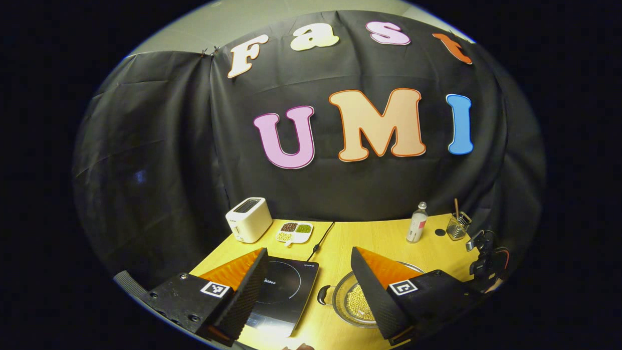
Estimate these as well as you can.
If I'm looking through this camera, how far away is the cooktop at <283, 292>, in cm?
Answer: The camera is 34.2 cm from the cooktop at <283, 292>.
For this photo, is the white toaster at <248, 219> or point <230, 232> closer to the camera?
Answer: I'd say the white toaster at <248, 219>.
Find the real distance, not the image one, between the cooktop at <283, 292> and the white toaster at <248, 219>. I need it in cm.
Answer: I get 39.4 cm.
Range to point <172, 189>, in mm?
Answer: 595 mm from the camera.
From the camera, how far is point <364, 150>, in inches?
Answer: About 23.3 in from the camera.
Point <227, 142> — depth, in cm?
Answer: 82.3 cm, roughly.
